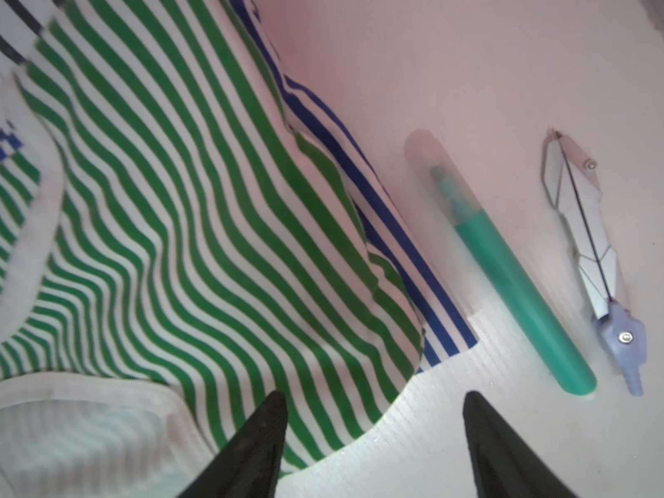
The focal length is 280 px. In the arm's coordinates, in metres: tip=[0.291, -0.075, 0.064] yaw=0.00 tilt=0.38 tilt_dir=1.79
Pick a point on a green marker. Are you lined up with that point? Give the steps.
Green marker: pixel (504, 267)
Going straight down, the gripper lands at: (379, 378)
Gap right in the image ~ 0.054 m
Gap up in the image ~ 0.040 m
Image right, in the arm's axes = (cos(yaw), sin(yaw)) = (cos(0.00), sin(0.00)) = (1.000, 0.000)
Image up, in the arm's axes = (-sin(yaw), cos(yaw)) = (0.000, 1.000)
Move = gap right * image right + gap up * image up = 0.054 * (1.000, 0.000) + 0.040 * (0.000, 1.000) = (0.054, 0.040) m
New position = tip + move = (0.291, -0.075) + (0.054, 0.040) = (0.345, -0.035) m
Length of the move = sqrt(0.054**2 + 0.040**2) = 0.067 m
Lined up (within 0.02 m)? 0.067 >= 0.02, so no
